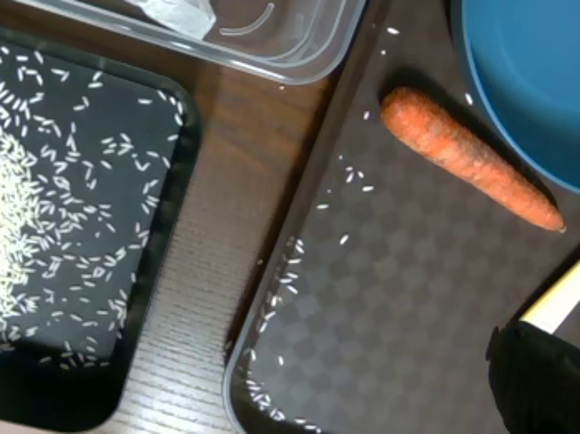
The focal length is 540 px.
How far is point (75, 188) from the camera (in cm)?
28.7
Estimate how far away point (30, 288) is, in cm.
29.4
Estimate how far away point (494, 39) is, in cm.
28.8
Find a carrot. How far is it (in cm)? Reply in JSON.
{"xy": [419, 122], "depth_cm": 27.2}
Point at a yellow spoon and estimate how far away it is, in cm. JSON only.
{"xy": [567, 293], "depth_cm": 31.5}
